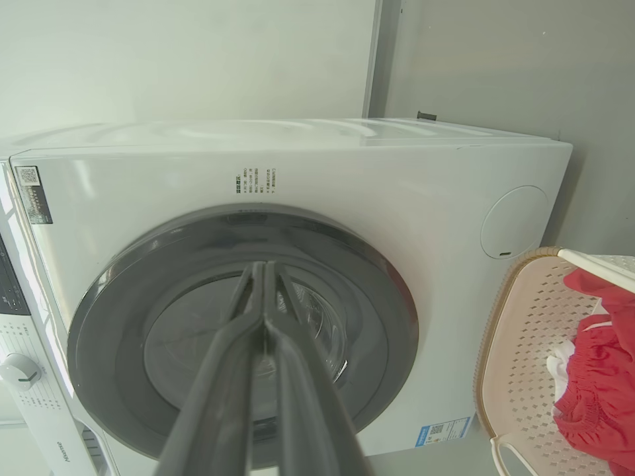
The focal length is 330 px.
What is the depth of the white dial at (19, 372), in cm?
50.4
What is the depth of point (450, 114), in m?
0.705
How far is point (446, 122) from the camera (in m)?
0.693
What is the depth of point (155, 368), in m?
0.481
